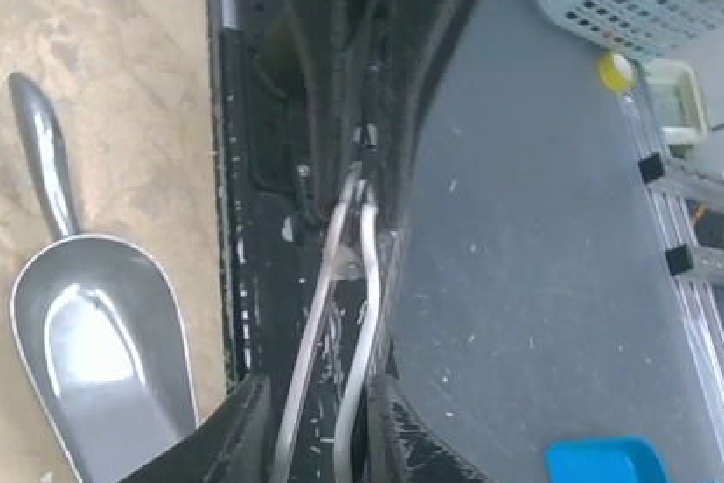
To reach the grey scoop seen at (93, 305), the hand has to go left.
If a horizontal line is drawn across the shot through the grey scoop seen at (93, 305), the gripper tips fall below it.
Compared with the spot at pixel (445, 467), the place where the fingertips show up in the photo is higher.
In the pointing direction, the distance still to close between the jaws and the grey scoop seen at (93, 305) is 0.153 metres.
